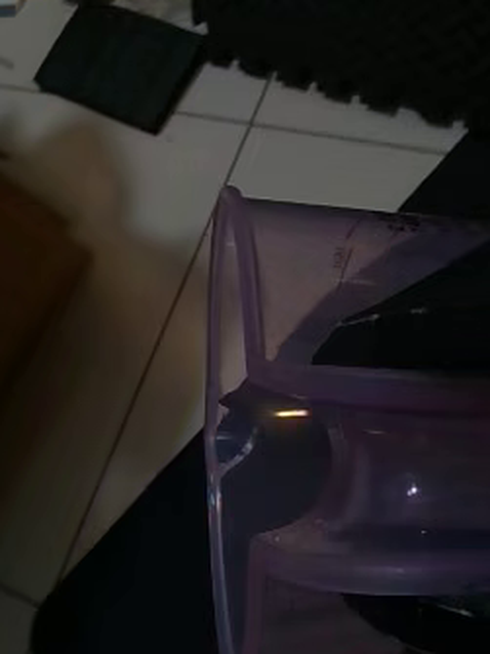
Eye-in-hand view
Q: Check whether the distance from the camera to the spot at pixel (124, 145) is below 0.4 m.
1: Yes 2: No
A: 2: No
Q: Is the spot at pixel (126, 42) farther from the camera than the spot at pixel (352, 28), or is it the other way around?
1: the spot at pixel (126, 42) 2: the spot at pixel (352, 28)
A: 1: the spot at pixel (126, 42)
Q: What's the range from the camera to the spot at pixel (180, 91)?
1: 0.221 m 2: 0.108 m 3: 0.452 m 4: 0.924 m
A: 4: 0.924 m
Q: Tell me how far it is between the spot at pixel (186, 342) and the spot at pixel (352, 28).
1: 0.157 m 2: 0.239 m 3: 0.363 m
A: 3: 0.363 m
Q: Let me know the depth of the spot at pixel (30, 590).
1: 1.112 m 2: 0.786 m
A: 2: 0.786 m
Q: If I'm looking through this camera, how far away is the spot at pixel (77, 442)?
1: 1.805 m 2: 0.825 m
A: 2: 0.825 m
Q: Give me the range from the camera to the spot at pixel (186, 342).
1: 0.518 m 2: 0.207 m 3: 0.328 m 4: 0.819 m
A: 4: 0.819 m
